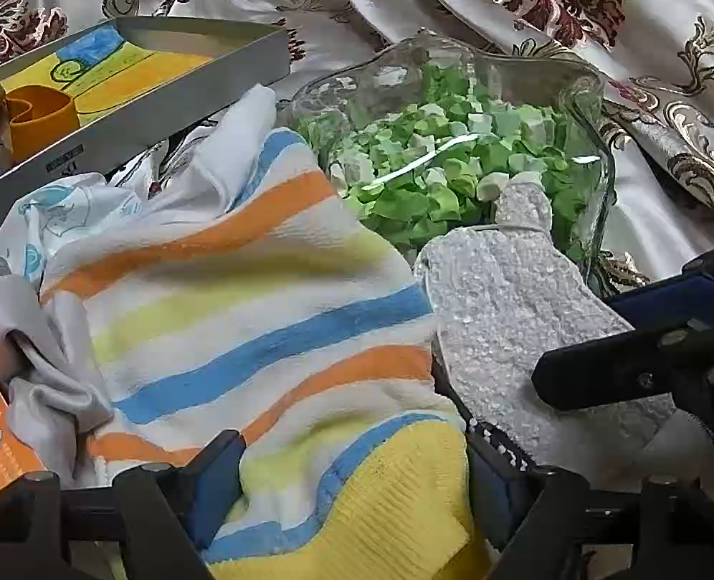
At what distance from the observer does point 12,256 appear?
18.5 cm

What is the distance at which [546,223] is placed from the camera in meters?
0.17

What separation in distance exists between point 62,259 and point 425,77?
0.17 meters

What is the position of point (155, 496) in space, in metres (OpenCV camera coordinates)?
(-0.037, 0.037, 0.088)

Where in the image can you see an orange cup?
(39,118)

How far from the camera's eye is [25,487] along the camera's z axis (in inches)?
3.32

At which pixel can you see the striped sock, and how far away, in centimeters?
(229,312), 16.6 centimeters

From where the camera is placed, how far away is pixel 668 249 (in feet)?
0.66

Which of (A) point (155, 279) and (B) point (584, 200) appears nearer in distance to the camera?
(A) point (155, 279)

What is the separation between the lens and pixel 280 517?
0.12 m

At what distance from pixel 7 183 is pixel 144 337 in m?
0.14

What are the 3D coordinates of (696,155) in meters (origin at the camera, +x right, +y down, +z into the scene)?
(0.160, -0.066, 0.212)

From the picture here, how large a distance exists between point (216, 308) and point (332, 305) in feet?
0.12

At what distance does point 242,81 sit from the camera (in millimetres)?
332

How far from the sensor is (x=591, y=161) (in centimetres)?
18.5

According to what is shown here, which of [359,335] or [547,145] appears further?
[547,145]

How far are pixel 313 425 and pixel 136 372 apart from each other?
0.199 ft

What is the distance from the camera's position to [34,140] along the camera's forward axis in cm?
25.5

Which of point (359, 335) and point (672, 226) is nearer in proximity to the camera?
point (359, 335)
